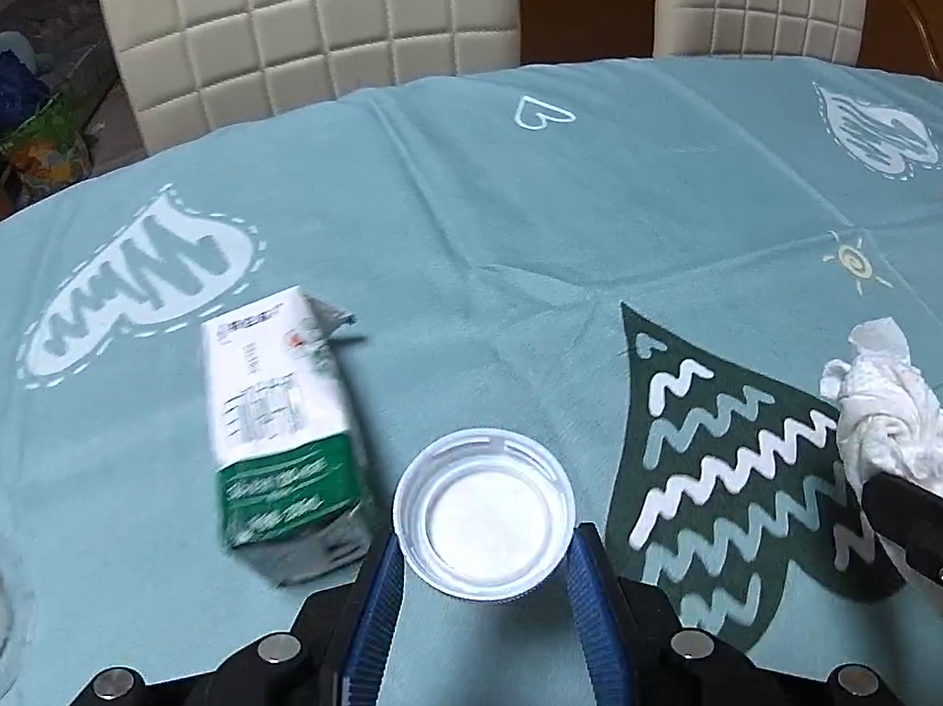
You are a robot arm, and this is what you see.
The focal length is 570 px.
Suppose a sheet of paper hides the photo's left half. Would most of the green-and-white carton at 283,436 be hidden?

yes

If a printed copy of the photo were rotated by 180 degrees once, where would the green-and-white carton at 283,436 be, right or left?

right

